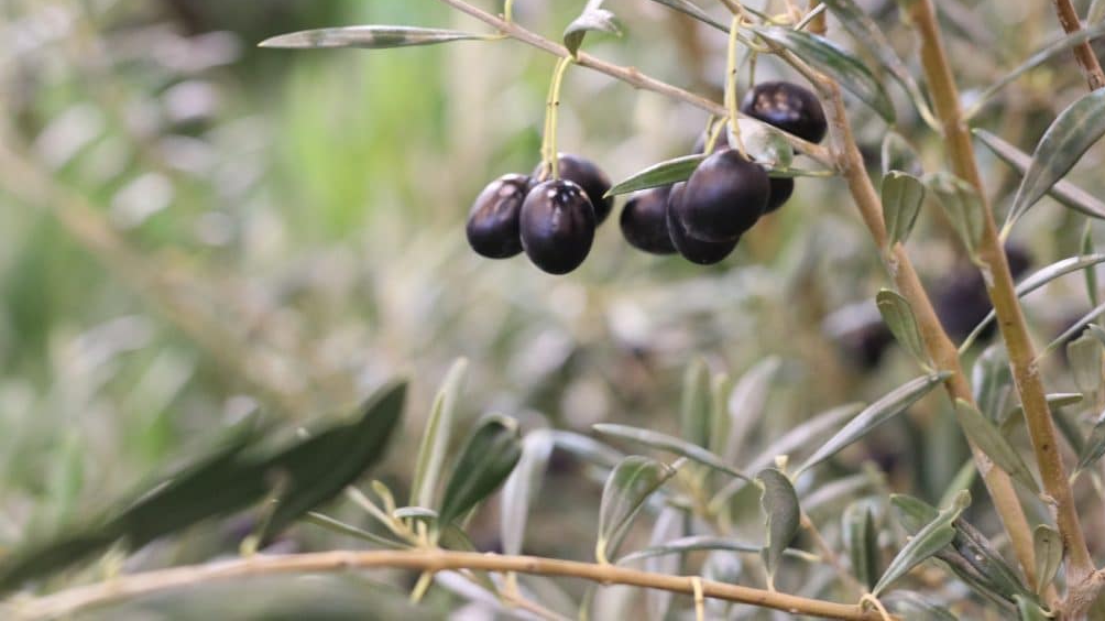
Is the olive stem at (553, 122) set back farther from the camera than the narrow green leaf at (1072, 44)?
Yep

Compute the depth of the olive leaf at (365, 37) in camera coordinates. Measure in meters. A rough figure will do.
Around 0.34 m

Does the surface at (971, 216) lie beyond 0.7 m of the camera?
Nope

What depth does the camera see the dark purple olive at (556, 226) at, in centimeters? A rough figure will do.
Around 35 cm

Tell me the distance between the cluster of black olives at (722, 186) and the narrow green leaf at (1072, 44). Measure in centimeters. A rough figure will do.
Around 7 cm

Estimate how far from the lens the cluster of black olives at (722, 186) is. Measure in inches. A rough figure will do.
Around 13 in

